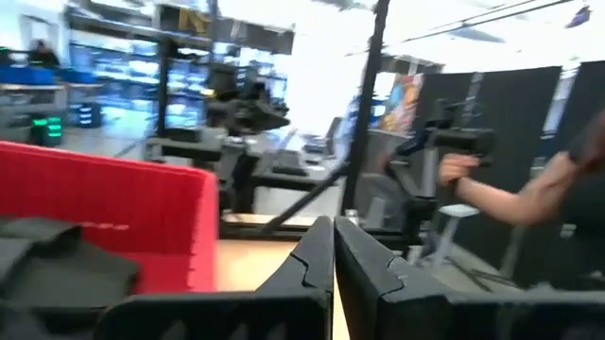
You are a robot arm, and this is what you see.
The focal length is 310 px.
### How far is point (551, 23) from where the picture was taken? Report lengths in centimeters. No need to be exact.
310 cm

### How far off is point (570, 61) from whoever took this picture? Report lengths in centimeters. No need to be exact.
246 cm

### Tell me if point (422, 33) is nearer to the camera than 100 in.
no

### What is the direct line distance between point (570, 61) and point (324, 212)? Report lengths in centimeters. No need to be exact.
269 cm

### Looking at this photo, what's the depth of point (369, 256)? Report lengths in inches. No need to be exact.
3 in

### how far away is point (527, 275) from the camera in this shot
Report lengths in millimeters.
2580 mm

